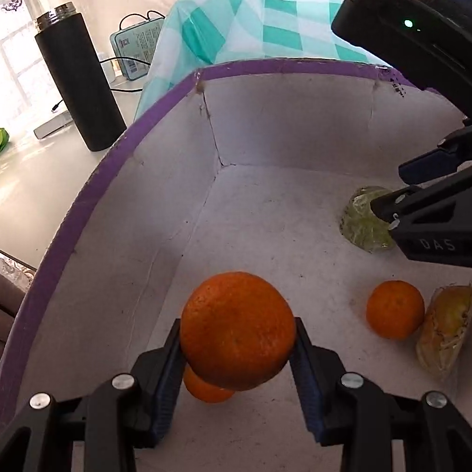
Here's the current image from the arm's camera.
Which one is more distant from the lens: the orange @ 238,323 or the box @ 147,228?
The box, I'd say.
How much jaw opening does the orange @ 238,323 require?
My estimate is 4 cm.
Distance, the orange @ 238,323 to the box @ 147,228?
Around 14 cm, point to point.
